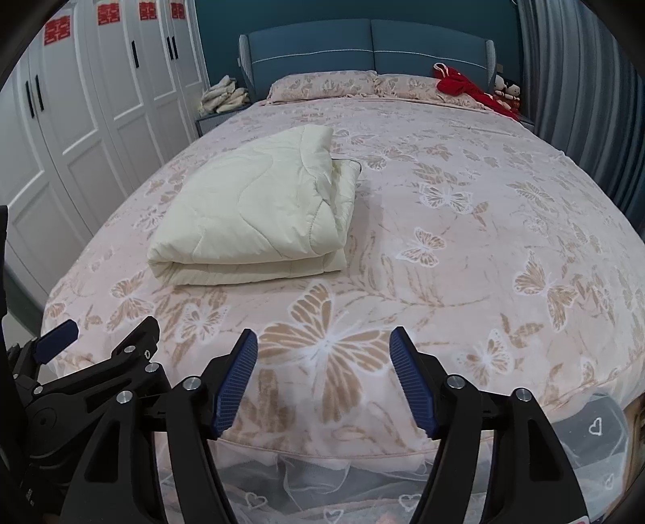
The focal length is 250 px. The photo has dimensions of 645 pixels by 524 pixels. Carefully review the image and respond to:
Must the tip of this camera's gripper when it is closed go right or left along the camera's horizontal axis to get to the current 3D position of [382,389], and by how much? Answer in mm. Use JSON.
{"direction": "right", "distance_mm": 52}

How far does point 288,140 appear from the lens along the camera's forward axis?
0.34 meters

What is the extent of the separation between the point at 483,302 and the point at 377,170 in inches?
13.92

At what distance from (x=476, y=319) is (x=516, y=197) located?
36.5 cm

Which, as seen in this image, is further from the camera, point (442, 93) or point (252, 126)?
point (442, 93)

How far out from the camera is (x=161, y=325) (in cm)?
26.5

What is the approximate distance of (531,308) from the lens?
0.23m

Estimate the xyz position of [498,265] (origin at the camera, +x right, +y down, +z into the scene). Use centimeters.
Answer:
(24.1, -0.8, 28.4)

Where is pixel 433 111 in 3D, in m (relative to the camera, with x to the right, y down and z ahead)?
(0.538, -0.784, 0.961)

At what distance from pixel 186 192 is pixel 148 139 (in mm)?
1467

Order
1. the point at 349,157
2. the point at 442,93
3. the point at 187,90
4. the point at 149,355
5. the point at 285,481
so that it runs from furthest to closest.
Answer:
1. the point at 187,90
2. the point at 442,93
3. the point at 349,157
4. the point at 285,481
5. the point at 149,355

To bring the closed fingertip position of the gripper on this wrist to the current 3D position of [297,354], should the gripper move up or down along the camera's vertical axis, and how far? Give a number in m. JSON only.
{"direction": "down", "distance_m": 0.046}

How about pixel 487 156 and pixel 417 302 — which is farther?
pixel 487 156

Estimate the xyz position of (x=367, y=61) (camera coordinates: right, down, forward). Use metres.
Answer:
(0.309, -1.474, 1.286)

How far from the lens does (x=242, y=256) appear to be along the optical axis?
248 millimetres

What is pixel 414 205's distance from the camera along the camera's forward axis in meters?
0.39

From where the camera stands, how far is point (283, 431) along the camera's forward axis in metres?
0.19

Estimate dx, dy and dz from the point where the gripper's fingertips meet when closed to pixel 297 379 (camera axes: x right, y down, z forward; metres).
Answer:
(-0.026, 0.065, 0.089)

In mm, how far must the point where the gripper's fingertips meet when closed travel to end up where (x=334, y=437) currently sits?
123

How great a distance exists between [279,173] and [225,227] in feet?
0.29

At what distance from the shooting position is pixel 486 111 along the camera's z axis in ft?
3.46

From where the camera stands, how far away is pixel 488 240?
0.32 metres

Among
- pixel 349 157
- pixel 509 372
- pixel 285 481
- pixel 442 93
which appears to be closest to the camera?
pixel 285 481

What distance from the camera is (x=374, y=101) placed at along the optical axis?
109.7cm

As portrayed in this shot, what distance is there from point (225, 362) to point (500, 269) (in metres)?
0.34

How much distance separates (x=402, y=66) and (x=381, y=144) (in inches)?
52.83

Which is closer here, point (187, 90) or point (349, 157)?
point (349, 157)
